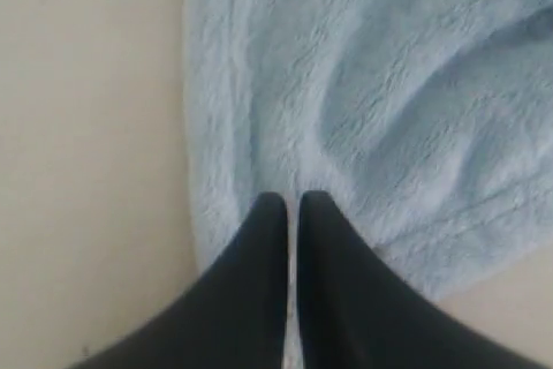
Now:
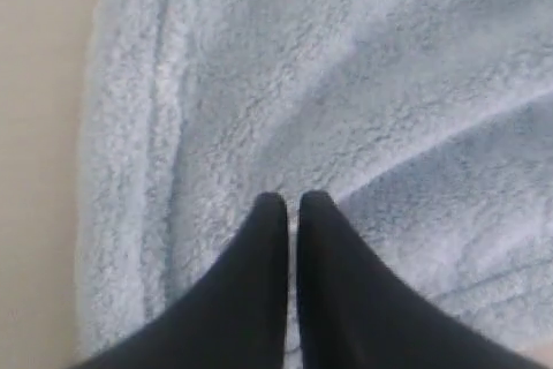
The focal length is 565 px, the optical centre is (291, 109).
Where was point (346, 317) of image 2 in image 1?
on the gripper
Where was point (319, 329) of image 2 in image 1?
on the gripper
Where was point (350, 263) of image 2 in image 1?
on the gripper
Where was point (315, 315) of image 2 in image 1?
on the gripper
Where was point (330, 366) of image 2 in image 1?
on the gripper
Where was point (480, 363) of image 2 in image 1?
on the gripper
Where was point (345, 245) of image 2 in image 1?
on the gripper
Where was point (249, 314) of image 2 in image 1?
on the gripper
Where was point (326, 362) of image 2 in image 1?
on the gripper
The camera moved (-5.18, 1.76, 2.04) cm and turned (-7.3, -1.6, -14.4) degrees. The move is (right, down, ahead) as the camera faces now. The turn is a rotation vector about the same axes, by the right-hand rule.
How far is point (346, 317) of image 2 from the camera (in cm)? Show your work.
Same point in image 1: it moves with the camera, so can't triangulate
Depth by eye ≈ 7.0 cm
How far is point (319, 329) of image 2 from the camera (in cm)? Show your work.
Same point in image 1: it moves with the camera, so can't triangulate
Depth by eye ≈ 7.7 cm
